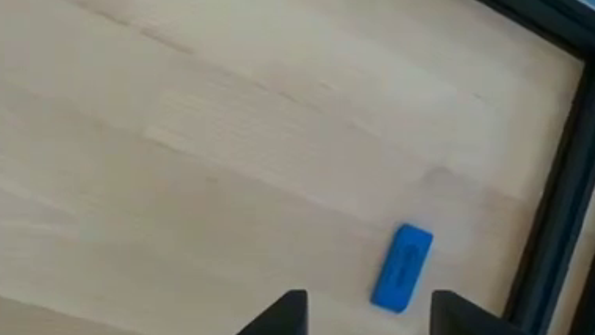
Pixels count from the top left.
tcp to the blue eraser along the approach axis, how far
7.0 inches

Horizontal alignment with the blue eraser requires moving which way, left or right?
Right

